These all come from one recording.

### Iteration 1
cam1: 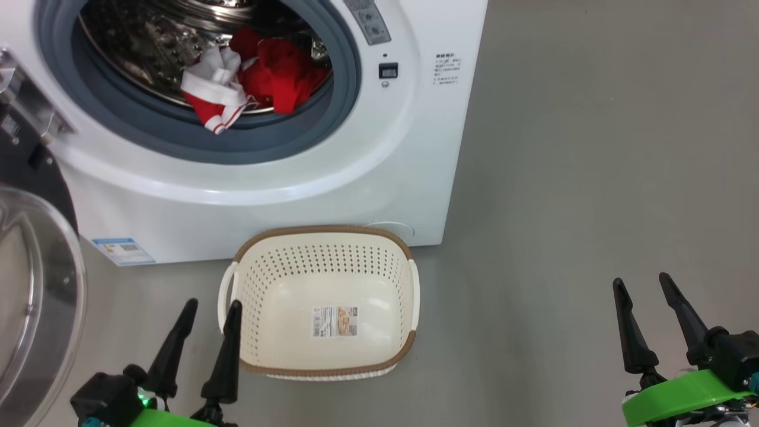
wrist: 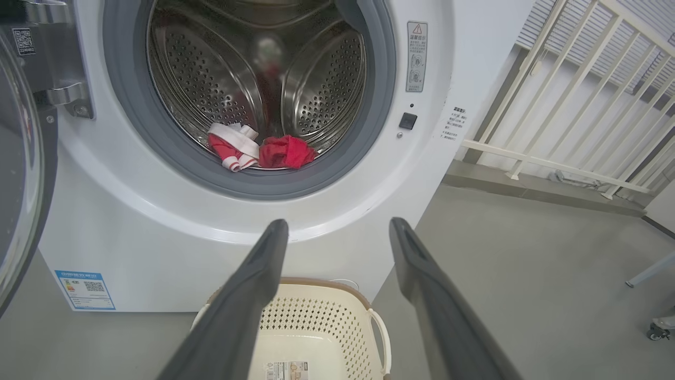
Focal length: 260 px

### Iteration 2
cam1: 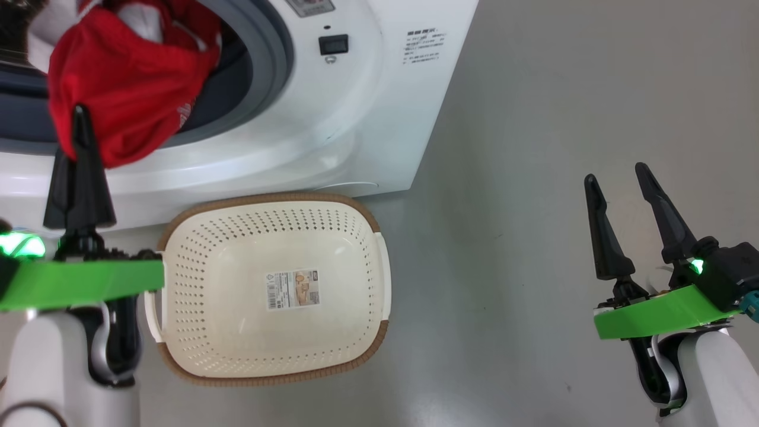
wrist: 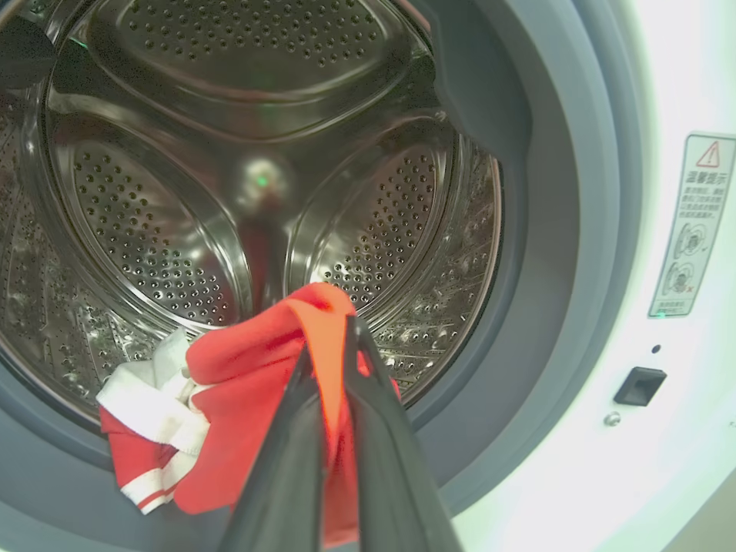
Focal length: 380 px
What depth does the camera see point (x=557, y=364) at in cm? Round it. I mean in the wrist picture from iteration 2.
15 cm.
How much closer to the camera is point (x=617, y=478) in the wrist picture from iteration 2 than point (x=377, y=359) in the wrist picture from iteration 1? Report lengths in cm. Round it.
21 cm.
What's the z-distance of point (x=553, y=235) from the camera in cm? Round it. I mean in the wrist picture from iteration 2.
14 cm.
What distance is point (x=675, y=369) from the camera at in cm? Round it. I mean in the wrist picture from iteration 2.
17 cm.
